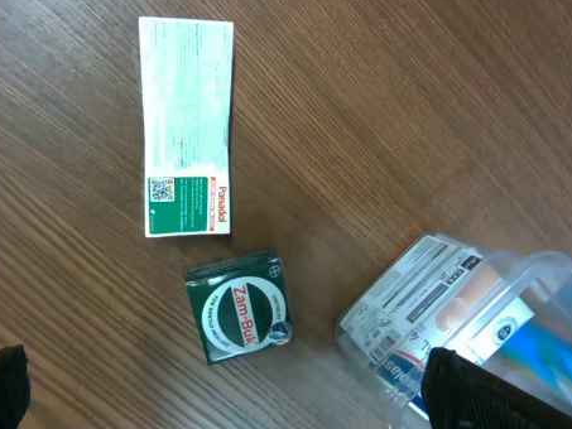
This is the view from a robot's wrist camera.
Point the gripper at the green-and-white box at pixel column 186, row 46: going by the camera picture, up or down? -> Up.
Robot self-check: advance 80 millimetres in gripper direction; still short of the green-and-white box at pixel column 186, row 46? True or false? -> True.
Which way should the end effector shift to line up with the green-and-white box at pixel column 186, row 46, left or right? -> Left.
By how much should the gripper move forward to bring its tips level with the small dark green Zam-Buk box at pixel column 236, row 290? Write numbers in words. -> One hundred forty-two millimetres.
